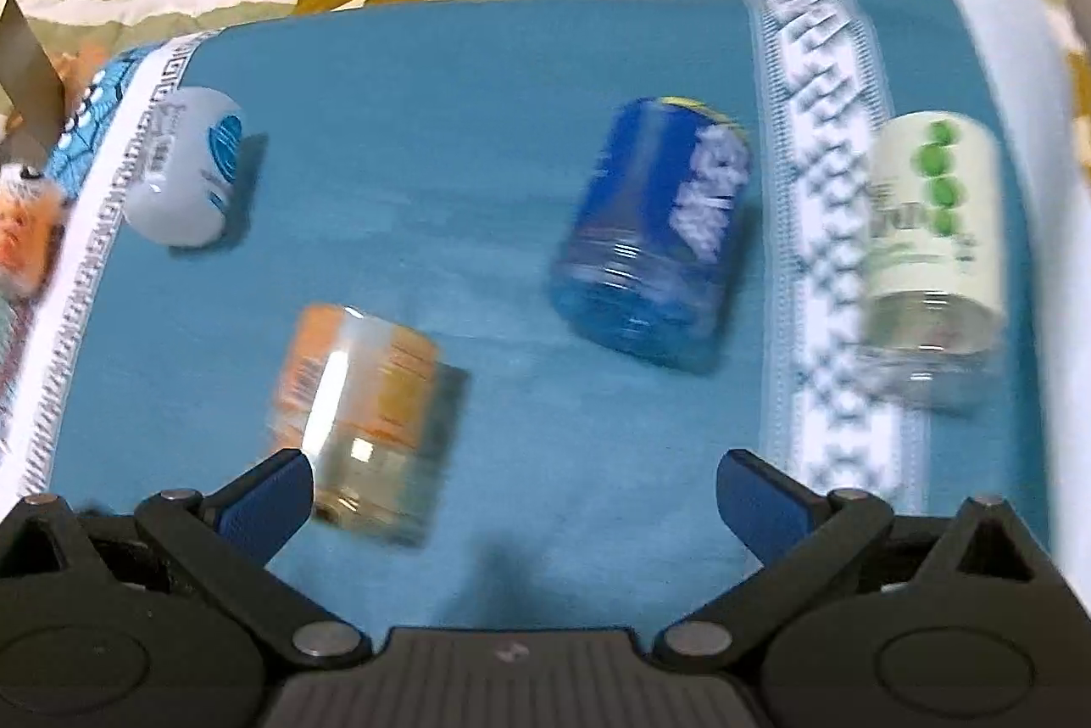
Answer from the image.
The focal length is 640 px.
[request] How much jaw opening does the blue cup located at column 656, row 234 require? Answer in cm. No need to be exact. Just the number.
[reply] 6
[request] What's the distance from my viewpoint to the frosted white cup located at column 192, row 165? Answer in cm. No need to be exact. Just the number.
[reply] 30
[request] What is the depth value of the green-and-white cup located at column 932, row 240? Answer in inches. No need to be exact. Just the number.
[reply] 7
